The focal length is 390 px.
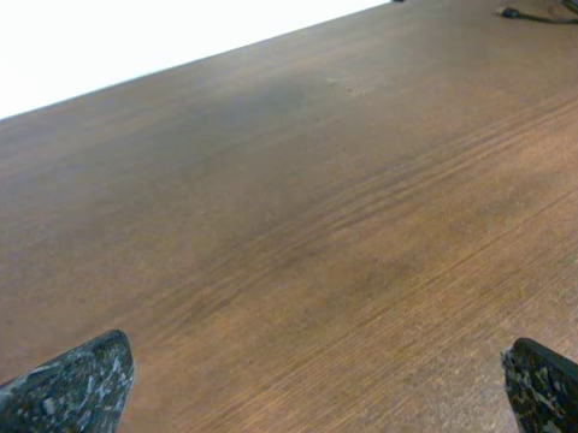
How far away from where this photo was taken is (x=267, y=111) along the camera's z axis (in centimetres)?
43.5

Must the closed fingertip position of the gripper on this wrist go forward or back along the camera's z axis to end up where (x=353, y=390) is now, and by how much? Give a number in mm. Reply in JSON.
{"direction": "forward", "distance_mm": 106}

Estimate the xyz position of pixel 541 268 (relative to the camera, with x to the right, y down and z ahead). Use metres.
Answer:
(0.161, 0.034, 0.234)

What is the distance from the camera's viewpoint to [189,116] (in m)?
0.45

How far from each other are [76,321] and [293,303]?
14.0 centimetres

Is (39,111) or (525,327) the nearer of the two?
(525,327)

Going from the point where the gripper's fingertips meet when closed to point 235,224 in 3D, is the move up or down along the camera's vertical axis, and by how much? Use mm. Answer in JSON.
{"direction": "up", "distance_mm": 28}

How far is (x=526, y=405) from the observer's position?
0.08 meters

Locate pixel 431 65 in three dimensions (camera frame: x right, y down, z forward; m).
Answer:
(0.178, -0.188, 0.470)

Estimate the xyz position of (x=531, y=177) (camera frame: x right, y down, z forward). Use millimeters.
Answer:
(196, -32, 297)

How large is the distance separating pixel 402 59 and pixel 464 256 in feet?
1.10

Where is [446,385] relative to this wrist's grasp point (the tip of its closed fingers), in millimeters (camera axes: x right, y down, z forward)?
(73, 54, 99)

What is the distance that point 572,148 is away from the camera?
0.32 metres

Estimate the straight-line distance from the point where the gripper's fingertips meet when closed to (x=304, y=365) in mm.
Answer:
130

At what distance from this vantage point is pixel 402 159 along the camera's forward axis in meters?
0.34

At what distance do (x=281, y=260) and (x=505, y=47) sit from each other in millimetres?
434

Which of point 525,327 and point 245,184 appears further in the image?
point 245,184

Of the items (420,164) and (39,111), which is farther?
(39,111)

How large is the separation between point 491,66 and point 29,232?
1.657 ft

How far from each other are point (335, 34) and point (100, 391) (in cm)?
60.2

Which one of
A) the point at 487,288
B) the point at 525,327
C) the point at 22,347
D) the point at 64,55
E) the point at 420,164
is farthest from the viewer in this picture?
the point at 64,55

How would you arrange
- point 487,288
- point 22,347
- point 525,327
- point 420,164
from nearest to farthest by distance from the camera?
point 525,327, point 487,288, point 22,347, point 420,164

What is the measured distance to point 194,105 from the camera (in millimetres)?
470

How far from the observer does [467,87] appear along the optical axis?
417mm

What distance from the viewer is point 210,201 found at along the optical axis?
0.33m

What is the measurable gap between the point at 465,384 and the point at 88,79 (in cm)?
55.1

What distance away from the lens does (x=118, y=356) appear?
93 millimetres
